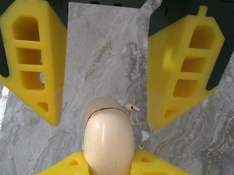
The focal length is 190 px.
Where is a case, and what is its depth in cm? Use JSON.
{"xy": [108, 140], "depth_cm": 7.6}
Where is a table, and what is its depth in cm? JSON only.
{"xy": [111, 47], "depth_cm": 44.1}
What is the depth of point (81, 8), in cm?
46.7
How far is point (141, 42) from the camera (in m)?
0.469
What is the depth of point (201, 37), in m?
0.082
